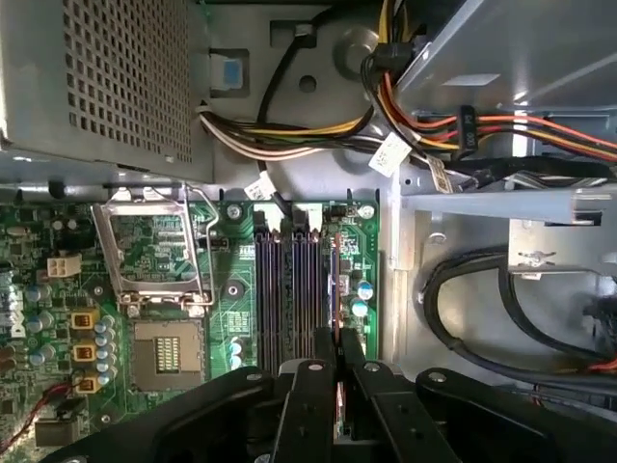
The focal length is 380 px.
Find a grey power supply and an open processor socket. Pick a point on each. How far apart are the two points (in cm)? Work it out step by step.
Grey power supply: pixel (97, 78), depth ≈ 9.5 cm
Open processor socket: pixel (169, 352), depth ≈ 21.3 cm
Difference in the image plane ≈ 10.8 cm
Depth difference = 21.3 − 9.5 = 11.8 cm
Distance = √(difference in the image plane² + depth difference²) = √(10.8² + 11.8²) = 16.0 cm
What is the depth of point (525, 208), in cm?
9.2
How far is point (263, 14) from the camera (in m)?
0.207
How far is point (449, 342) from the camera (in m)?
0.222
